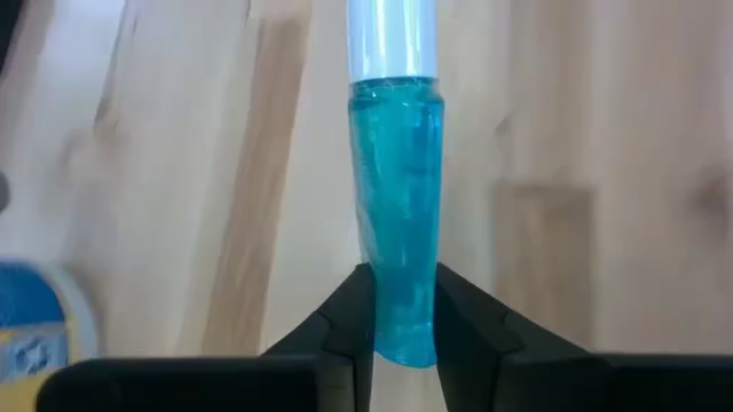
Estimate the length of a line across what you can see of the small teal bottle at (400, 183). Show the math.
Actual size ≈ 1.9 cm
Opposite edges: (356, 183), (440, 183)
Size in the image = 440 - 356 = 84 px
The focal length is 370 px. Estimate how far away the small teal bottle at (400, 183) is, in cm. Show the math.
Depth = focal length · actual size / size in the image = 370 · 1.9 / 84 = 8.4 cm
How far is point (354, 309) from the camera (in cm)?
7.5
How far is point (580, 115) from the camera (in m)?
0.14
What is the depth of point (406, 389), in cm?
14.1
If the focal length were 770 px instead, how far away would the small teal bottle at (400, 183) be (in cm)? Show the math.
Depth = focal length · actual size / size in the image = 770 · 1.9 / 84 = 17.4 cm
